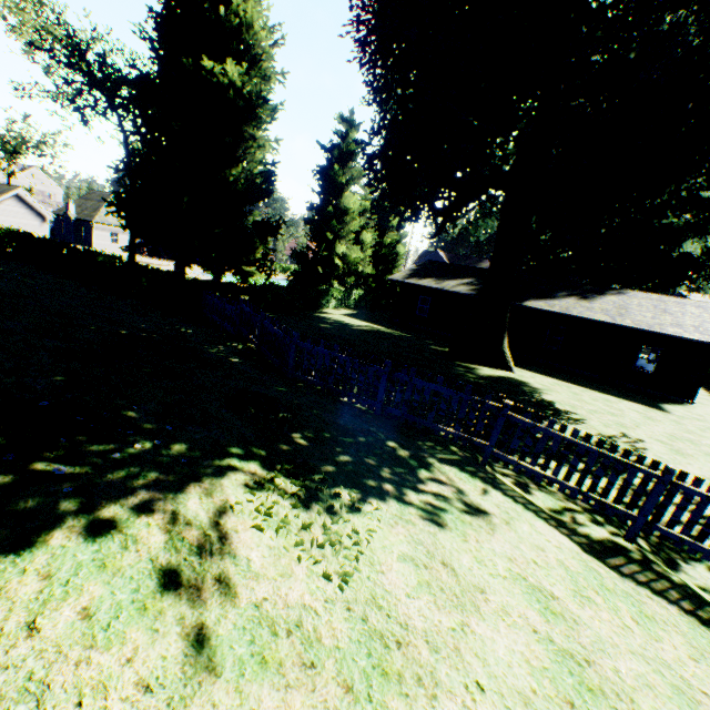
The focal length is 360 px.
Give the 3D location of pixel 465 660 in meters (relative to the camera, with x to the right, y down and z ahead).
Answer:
(0.89, 2.47, 2.86)

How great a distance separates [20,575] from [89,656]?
84 cm

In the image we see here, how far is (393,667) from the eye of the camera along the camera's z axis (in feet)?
8.75

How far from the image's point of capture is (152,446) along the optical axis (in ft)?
14.1

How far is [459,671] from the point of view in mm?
2766

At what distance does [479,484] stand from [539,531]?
1069mm

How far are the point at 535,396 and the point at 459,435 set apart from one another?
10417 mm

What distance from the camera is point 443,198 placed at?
79.4ft

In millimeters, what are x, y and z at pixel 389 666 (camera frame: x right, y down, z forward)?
(263, 2340, 2670)

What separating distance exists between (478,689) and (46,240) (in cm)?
3679

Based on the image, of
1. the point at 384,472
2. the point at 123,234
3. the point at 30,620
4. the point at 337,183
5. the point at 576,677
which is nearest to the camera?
the point at 30,620

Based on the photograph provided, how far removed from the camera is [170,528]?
10.4 feet

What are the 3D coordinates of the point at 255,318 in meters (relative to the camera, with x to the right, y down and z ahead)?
(-3.17, -1.15, 11.34)

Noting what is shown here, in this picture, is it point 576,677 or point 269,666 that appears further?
point 576,677

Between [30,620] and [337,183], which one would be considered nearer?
[30,620]

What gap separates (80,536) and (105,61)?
3270 centimetres

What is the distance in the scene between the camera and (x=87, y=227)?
47062 millimetres

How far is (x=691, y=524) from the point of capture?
5582 mm

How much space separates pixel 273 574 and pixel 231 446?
2.04m

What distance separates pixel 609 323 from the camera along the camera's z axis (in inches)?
822

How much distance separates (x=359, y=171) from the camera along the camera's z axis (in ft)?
98.2

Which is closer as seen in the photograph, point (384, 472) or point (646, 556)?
point (384, 472)

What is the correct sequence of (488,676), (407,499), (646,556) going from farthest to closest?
(646,556) → (407,499) → (488,676)
